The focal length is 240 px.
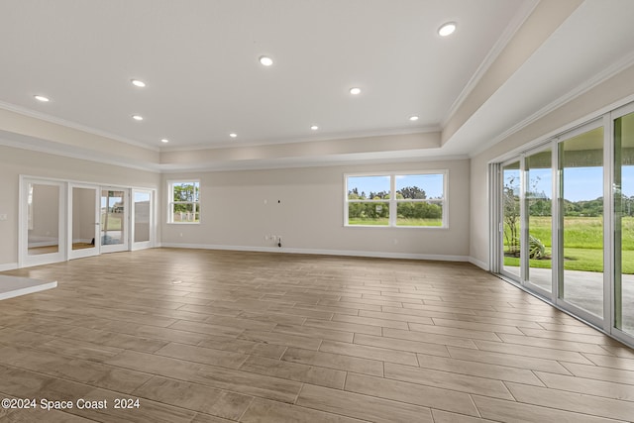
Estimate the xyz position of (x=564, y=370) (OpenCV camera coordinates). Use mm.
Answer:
(1752, 1131, 1734)

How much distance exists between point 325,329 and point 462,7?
309cm

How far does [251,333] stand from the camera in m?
2.29

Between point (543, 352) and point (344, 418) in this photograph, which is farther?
point (543, 352)

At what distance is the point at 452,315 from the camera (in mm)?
2713

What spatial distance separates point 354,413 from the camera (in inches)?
53.3

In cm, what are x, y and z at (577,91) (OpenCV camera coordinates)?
(275, -127, 259)

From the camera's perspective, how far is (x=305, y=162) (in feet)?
21.5

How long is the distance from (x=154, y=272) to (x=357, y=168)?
5.06 m

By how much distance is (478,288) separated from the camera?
370 centimetres

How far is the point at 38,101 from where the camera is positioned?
12.8 ft

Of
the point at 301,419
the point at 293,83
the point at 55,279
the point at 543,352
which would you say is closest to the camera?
the point at 301,419

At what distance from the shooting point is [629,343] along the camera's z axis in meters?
2.11

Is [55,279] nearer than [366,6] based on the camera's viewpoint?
No

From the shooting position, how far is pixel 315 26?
2.29 metres

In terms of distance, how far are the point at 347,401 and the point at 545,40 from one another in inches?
115

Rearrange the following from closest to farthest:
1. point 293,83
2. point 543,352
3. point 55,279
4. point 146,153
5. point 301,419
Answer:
point 301,419 → point 543,352 → point 293,83 → point 55,279 → point 146,153

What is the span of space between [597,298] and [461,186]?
11.8ft

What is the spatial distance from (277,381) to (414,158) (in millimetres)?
5707

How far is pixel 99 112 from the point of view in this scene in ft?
14.2

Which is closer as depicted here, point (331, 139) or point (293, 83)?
point (293, 83)

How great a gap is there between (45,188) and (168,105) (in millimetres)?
4023

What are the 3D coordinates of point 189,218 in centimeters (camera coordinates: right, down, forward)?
(-414, 23, 795)
